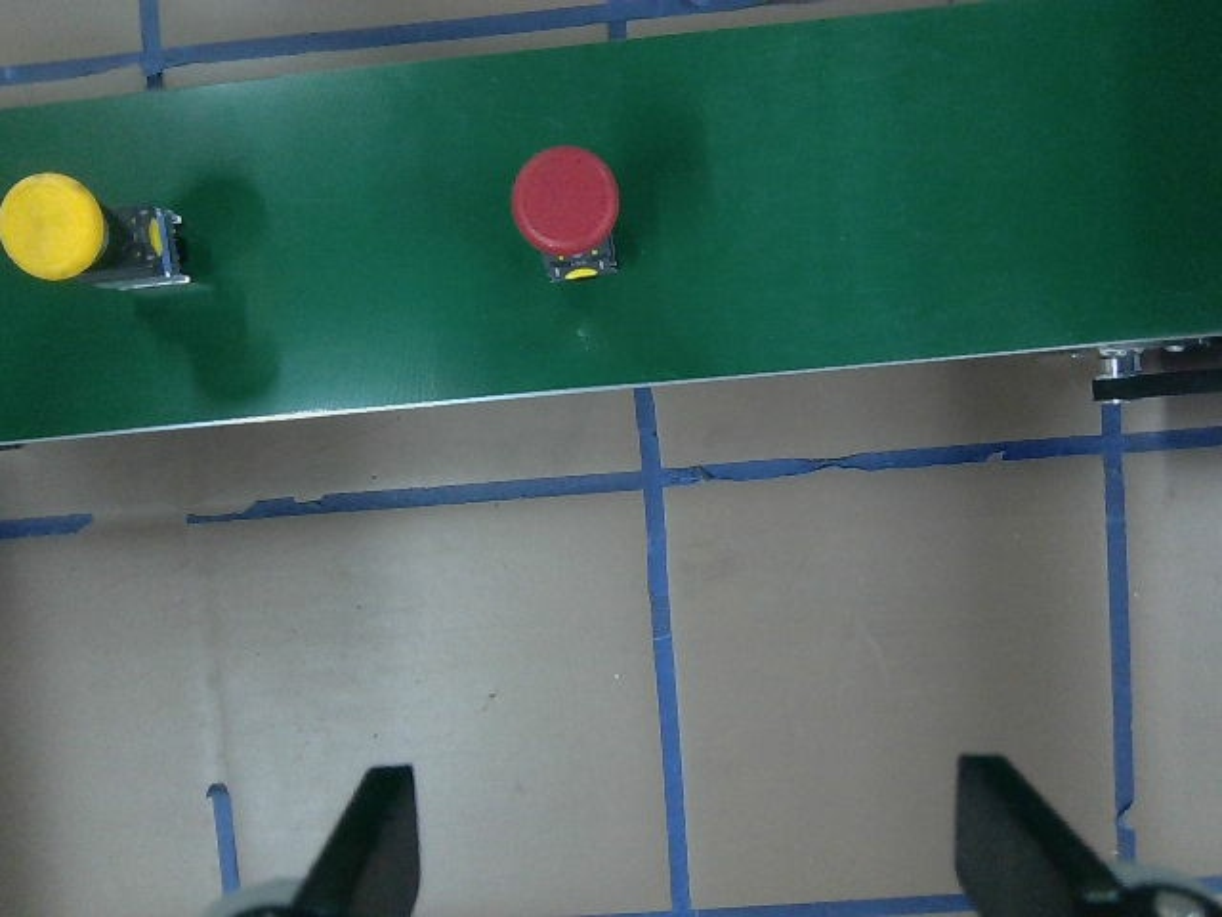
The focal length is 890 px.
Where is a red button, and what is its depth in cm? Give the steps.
Position in the image: (566, 191)
Opposite edges: (565, 146), (565, 255)
Size in the image = 255 − 146 = 109 px
Actual size ≈ 3.8 cm
Depth = focal length × actual size ÷ size in the image = 890 × 3.8 ÷ 109 = 31.0 cm
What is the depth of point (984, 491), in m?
0.464
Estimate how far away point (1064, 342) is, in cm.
38.3
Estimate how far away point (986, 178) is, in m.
0.381
